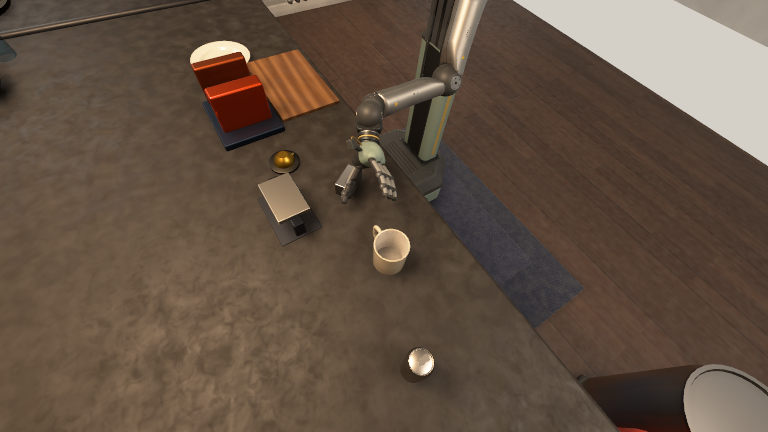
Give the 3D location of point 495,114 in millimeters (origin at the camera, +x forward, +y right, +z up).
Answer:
(2614, 925, 842)

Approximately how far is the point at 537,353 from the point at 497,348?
9.7 cm

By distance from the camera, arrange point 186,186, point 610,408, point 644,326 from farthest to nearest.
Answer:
1. point 644,326
2. point 610,408
3. point 186,186

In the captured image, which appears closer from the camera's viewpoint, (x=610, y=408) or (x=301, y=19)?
(x=610, y=408)

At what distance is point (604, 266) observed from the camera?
1.942 meters

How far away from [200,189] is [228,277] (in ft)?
0.999

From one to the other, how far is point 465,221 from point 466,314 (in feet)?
4.184

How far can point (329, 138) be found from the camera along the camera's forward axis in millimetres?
1072

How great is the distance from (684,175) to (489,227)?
5.651 feet

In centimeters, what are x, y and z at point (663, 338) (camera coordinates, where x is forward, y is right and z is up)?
(173.4, 153.8, -67.4)

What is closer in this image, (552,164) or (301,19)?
(552,164)

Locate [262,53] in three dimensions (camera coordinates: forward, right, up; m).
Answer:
(1.292, -0.498, 0.666)

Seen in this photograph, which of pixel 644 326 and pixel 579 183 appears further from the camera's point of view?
pixel 579 183

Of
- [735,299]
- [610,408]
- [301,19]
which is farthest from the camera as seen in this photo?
[301,19]

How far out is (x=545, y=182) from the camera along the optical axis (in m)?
2.264

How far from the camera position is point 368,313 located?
775 mm

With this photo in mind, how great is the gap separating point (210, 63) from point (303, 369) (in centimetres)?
93.6

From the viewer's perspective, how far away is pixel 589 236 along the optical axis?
2049mm

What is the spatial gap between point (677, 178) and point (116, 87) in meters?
3.423

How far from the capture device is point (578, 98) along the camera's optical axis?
2.816 m

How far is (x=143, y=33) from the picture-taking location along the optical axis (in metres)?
1.301

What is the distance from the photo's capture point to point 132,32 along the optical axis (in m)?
1.299

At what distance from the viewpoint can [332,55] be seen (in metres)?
2.870
